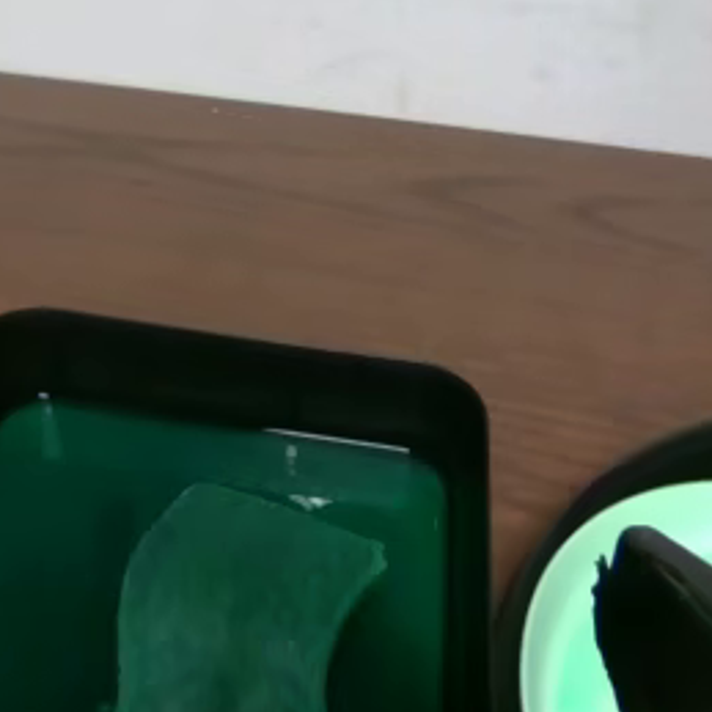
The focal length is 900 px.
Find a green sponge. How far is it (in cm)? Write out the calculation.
Position in the image: (246, 584)
Opposite edges: (119, 607), (325, 666)
Size in the image = √((325 - 119)² + (666 - 607)²) = 214 px
Physical size ≈ 6.0 cm
Depth = focal length × physical size / size in the image = 900 × 6.0 / 214 = 25.2 cm
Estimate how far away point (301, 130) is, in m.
0.595
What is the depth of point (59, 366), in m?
0.353
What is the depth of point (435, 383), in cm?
31.9
